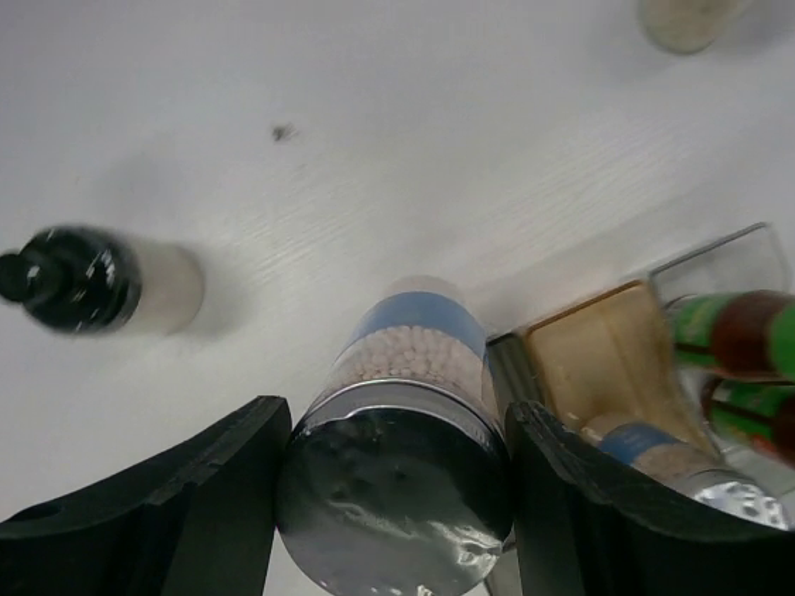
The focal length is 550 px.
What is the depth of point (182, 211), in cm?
38.2
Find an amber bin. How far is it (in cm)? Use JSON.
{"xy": [600, 356], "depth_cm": 38.9}
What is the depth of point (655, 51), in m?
0.376
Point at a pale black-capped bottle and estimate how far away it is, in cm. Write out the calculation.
Pixel: (84, 278)
Opposite edges: (96, 229), (96, 332)
Size in pixels = 332 − 229 = 103 px
Actual size ≈ 5.3 cm
Depth = focal length × actual size / size in pixels = 550 × 5.3 / 103 = 28.3 cm
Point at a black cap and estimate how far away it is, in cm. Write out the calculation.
Pixel: (27, 276)
Opposite edges: (29, 250), (29, 304)
Size in pixels = 304 − 250 = 54 px
Actual size ≈ 2.4 cm
Depth = focal length × actual size / size in pixels = 550 × 2.4 / 54 = 24.4 cm
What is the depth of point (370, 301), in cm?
38.6
